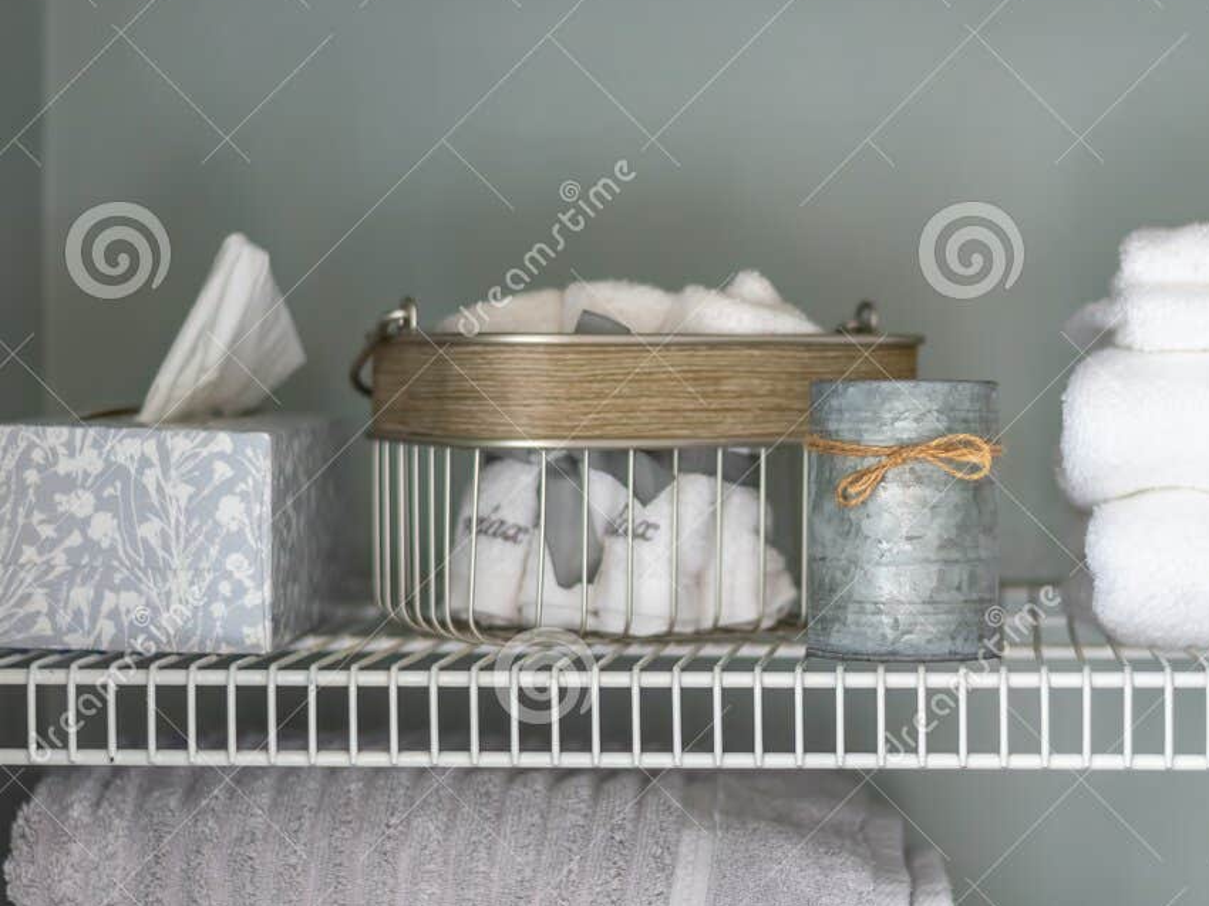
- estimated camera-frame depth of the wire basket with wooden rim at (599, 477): 1.6 m
